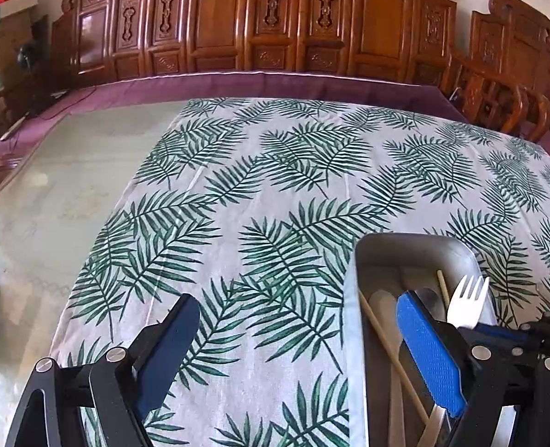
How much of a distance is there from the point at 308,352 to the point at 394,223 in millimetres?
185

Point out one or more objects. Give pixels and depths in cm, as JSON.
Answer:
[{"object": "fork", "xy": [467, 298], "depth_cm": 14.8}, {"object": "tray", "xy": [392, 240], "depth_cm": 23.4}]

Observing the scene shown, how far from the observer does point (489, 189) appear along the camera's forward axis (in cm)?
36.2

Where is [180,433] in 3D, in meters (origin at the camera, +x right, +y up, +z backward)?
(-0.076, -0.160, -0.164)

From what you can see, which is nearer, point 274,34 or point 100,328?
point 100,328

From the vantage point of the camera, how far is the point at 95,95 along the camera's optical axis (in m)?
0.986

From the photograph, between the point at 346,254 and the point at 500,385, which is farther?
the point at 346,254

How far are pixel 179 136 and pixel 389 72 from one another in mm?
977

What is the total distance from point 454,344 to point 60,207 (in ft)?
1.546

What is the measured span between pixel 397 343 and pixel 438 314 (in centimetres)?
6.1

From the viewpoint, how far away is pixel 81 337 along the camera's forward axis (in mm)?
211

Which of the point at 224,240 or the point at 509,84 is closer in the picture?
the point at 224,240

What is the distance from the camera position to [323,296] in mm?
251

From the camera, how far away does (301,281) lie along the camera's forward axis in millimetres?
262

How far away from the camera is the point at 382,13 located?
870 millimetres

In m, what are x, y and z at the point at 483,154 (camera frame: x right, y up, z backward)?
(0.412, 0.138, -0.441)

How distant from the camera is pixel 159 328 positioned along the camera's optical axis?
90 millimetres

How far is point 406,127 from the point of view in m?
0.487
